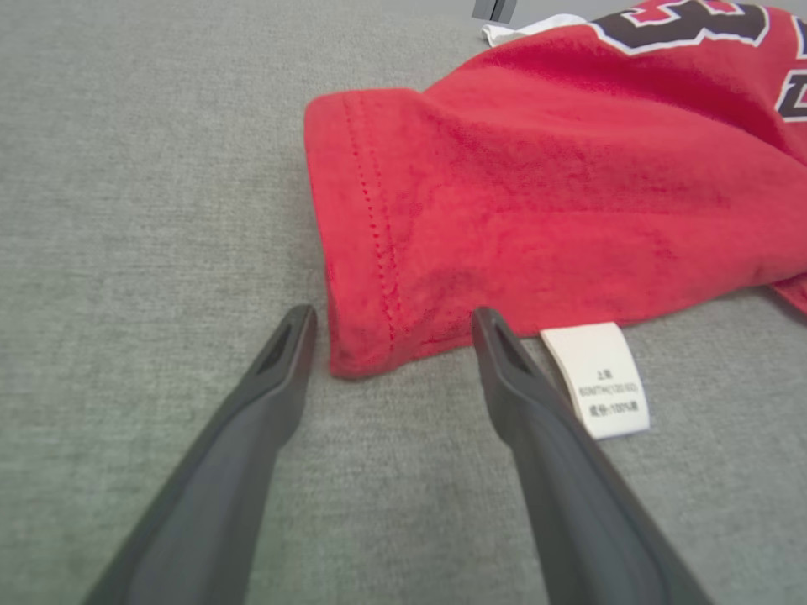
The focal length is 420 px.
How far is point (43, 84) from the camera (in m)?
0.156
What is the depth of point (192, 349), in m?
0.102
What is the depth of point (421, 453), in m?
0.099
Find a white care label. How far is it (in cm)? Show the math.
Position in the image: (598, 377)
Opposite edges: (578, 326), (626, 433)
Size in the image = √((626 - 578)² + (433 - 326)²) = 117 px
Actual size ≈ 3.2 cm
Depth = focal length · actual size / size in the image = 420 · 3.2 / 117 = 11.5 cm
